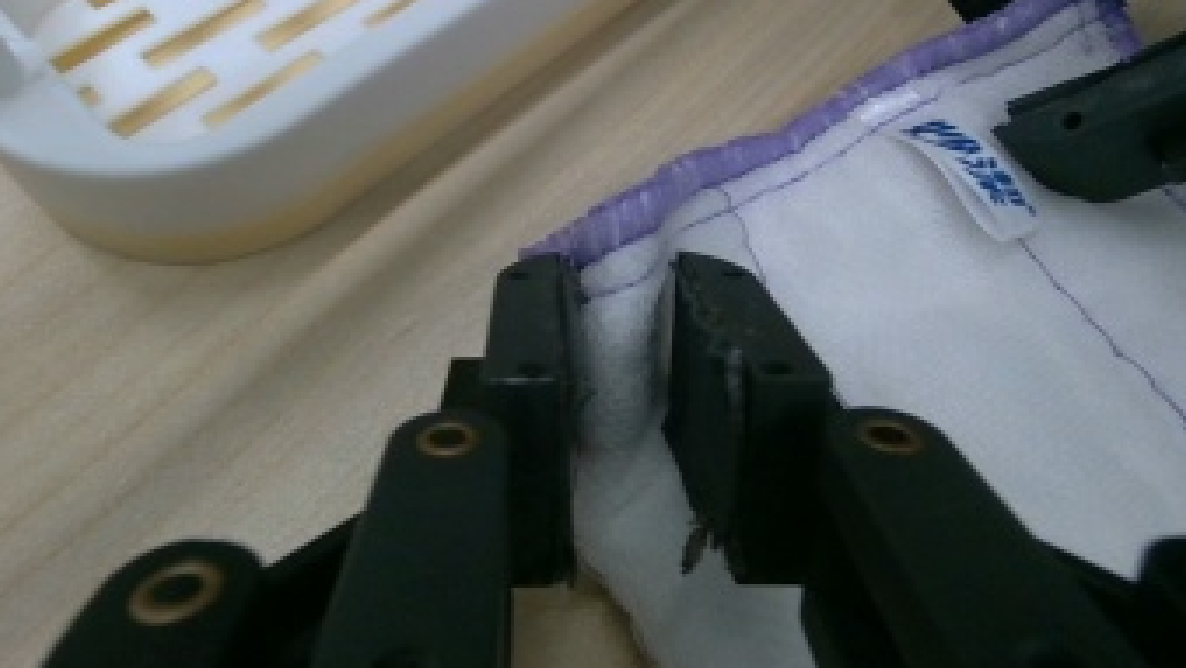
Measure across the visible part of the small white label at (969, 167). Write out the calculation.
Physical span ≈ 2.2 cm
Opposite edges: (927, 123), (1031, 231)
Span in pixels = √((1031 − 927)² + (231 − 123)²) = 150 px
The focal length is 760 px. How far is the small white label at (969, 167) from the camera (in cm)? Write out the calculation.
Distance = focal length × physical span ÷ span in pixels = 760 × 2.2 ÷ 150 = 11.1 cm
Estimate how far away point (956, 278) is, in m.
0.102
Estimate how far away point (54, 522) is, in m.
0.100
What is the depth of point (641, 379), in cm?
9.5
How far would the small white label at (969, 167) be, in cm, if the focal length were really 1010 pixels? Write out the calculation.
Distance = focal length × physical span ÷ span in pixels = 1010 × 2.2 ÷ 150 = 14.8 cm
